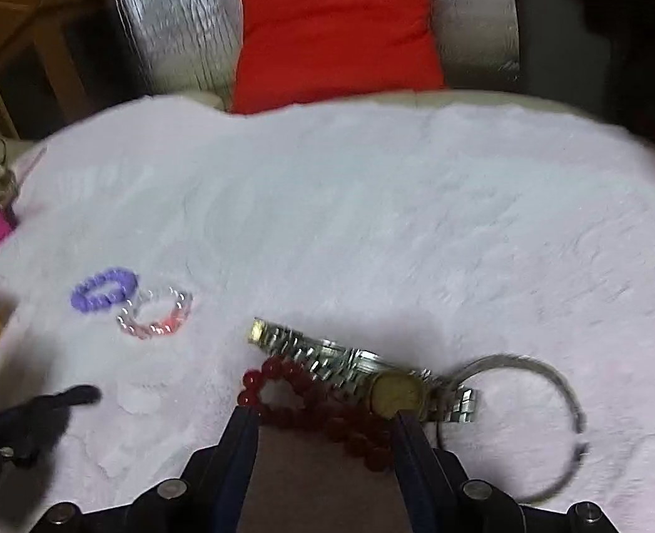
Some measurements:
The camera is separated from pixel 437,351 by 159 mm.
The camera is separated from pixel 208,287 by 218 mm.
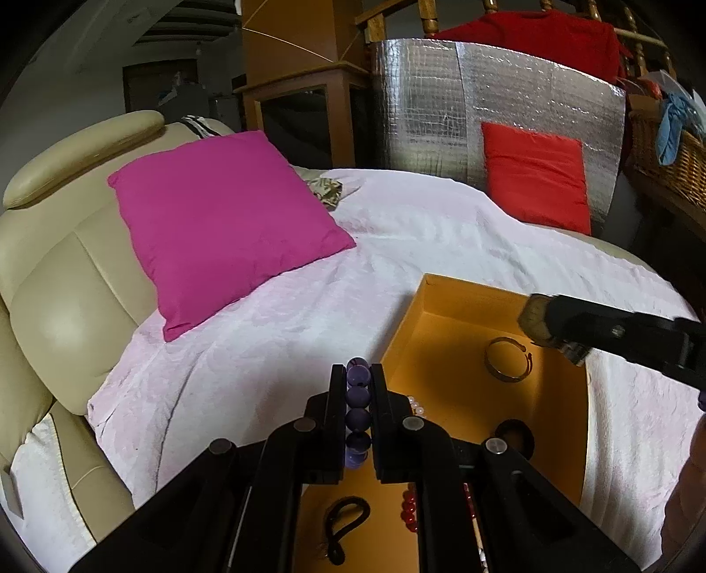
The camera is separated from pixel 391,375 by 270 mm.
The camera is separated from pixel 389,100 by 816 mm.
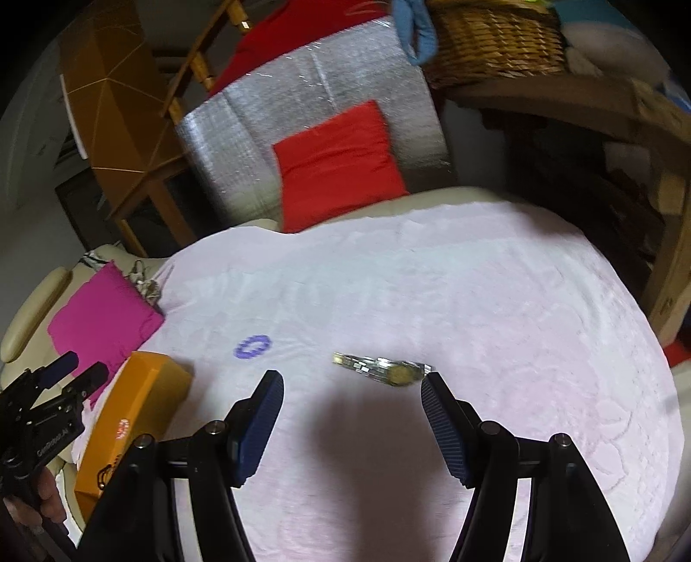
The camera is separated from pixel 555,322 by 222 mm.
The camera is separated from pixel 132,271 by 785 mm.
